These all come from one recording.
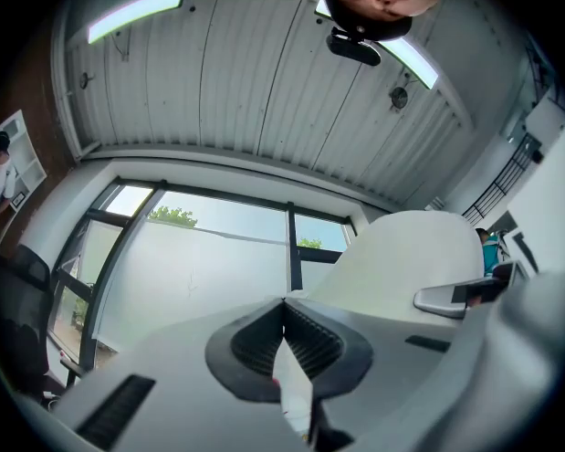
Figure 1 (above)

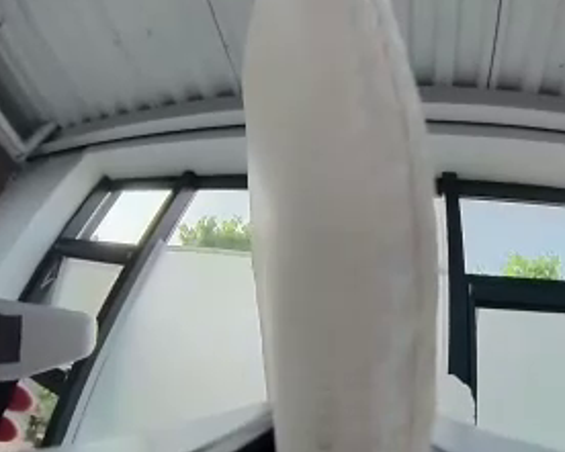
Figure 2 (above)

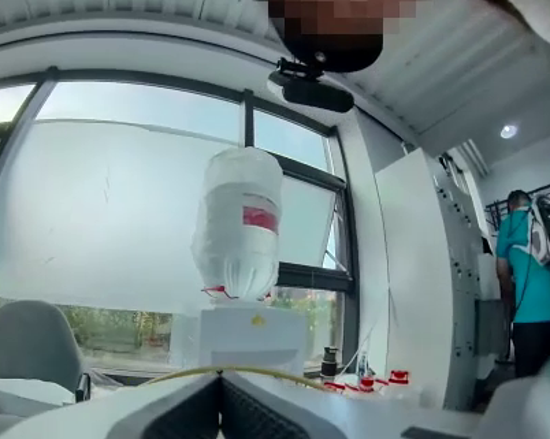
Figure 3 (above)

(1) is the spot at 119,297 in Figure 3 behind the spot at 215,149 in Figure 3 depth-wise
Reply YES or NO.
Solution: NO.
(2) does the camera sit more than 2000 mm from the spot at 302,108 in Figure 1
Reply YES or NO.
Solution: NO.
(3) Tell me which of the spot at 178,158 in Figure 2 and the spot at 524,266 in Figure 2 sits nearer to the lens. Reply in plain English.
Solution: Of the spot at 178,158 in Figure 2 and the spot at 524,266 in Figure 2, the shallower in depth is the spot at 524,266 in Figure 2.
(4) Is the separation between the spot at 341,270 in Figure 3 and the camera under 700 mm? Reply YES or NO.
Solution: NO.
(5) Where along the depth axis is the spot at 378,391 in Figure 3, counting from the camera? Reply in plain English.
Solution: The camera's distance to the spot at 378,391 in Figure 3 comes out to 784 mm.
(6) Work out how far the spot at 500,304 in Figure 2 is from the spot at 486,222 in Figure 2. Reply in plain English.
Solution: The straight-line distance between the spot at 500,304 in Figure 2 and the spot at 486,222 in Figure 2 is 490 mm.
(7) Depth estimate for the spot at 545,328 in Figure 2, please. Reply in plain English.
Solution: The camera sees the spot at 545,328 in Figure 2 at a depth of 966 mm.
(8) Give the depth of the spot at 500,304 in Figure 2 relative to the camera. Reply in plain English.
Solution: The spot at 500,304 in Figure 2 lies at roughly 1063 mm from the camera.
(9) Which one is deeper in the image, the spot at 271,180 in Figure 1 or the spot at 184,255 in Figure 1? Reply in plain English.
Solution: Checking the spot at 184,255 in Figure 1 against the spot at 271,180 in Figure 1, the farther from the camera turns out to be the spot at 271,180 in Figure 1.
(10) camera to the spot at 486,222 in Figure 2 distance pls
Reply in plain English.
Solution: The spot at 486,222 in Figure 2 is at a depth of 1380 mm.
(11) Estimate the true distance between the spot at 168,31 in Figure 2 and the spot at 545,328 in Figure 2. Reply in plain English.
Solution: As the crow flies, the spot at 168,31 in Figure 2 to the spot at 545,328 in Figure 2 is 2451 mm.
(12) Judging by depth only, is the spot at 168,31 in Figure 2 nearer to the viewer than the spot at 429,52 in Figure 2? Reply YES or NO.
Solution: NO.
